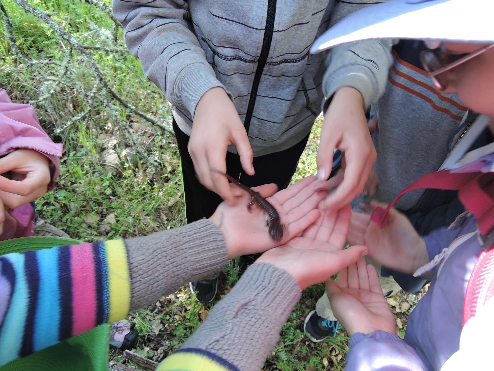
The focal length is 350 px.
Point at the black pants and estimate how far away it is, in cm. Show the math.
Position in the image: (263, 175)
Edges: (183, 186), (297, 161)
Size in pixels = sqrt((297 - 183)**2 + (186 - 161)**2) = 117 px
Physical size ~ 19.9 cm
Depth = focal length * physical size / size in pixels = 350 * 19.9 / 117 = 59.5 cm
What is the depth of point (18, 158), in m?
0.44
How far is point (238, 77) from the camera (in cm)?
45.5
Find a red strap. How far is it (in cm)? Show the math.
Position in the image: (427, 183)
Edges: (370, 217), (480, 173)
Size in pixels = sqrt((480 - 370)**2 + (217 - 173)**2) = 118 px
Physical size ~ 12.9 cm
Depth = focal length * physical size / size in pixels = 350 * 12.9 / 118 = 38.3 cm
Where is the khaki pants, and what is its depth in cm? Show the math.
Position in the image: (386, 290)
Edges: (315, 312), (392, 278)
Size in pixels = sqrt((392 - 315)**2 + (312 - 278)**2) = 84 px
Physical size ~ 14.8 cm
Depth = focal length * physical size / size in pixels = 350 * 14.8 / 84 = 61.7 cm
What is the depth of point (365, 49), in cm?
43.9
